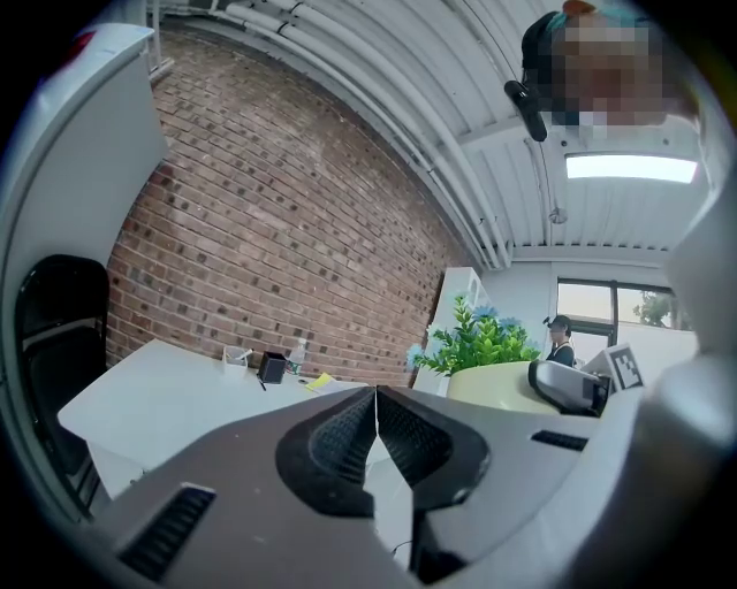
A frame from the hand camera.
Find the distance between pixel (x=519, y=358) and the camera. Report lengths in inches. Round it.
In camera coordinates, pixel (x=519, y=358) has a depth of 7 inches.

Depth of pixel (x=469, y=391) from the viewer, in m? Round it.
The depth of pixel (x=469, y=391) is 0.14 metres.

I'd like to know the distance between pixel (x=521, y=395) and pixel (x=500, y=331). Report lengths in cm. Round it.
From pixel (x=521, y=395) to pixel (x=500, y=331) it is 9 centimetres.

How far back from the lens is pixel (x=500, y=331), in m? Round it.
From where the picture was taken, pixel (x=500, y=331) is about 0.18 metres away.

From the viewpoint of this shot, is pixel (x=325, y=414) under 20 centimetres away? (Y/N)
Y.

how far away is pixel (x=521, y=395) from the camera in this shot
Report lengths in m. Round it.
The estimated depth of pixel (x=521, y=395) from the camera is 0.11 metres.

